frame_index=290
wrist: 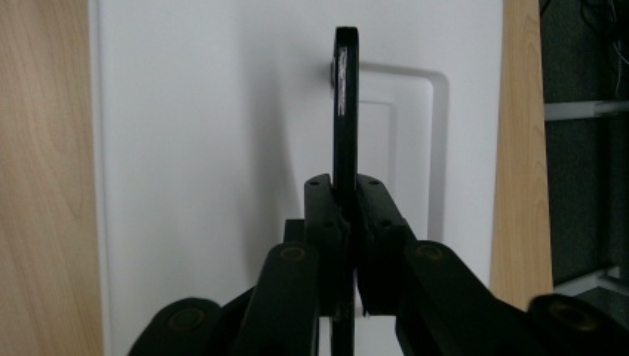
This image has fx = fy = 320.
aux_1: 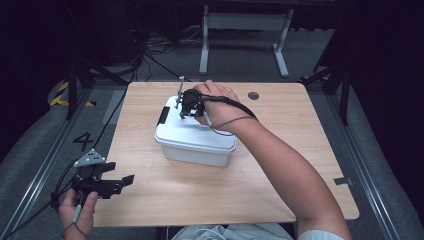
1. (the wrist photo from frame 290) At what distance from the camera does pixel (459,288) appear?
0.06 metres or so.
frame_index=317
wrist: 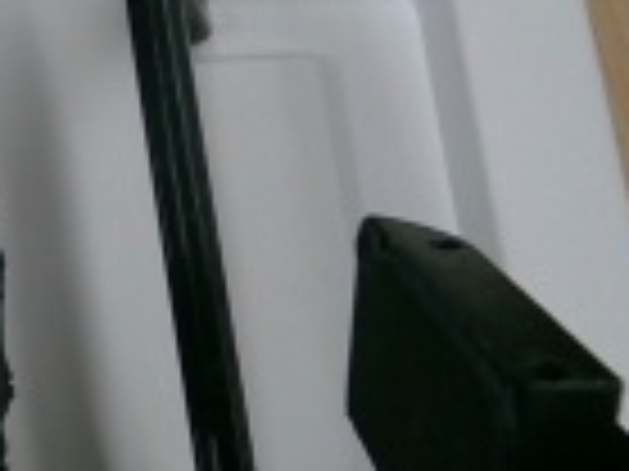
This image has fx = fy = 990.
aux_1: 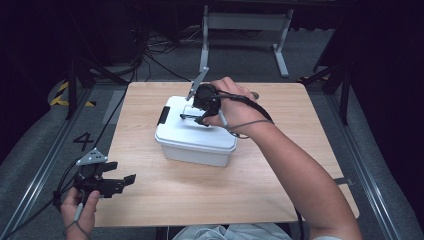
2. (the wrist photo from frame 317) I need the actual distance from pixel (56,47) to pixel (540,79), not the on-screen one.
roughly 0.10 metres
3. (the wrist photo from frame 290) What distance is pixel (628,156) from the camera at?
About 1.42 metres from the camera.
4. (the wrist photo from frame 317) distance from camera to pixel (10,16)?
I'd estimate 0.17 metres.
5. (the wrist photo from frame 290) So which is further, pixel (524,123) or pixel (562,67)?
My answer is pixel (562,67).
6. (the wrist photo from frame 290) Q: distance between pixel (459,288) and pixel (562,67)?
About 1.60 metres, straight-line.
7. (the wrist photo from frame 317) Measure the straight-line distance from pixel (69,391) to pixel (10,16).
The distance is about 0.07 metres.
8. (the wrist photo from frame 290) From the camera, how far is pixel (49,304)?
0.23 metres from the camera.
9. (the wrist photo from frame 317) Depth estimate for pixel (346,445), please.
Depth: 0.19 metres.
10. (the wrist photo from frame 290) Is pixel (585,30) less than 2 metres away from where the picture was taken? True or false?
True
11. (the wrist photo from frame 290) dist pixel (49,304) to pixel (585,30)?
Roughly 1.79 metres.
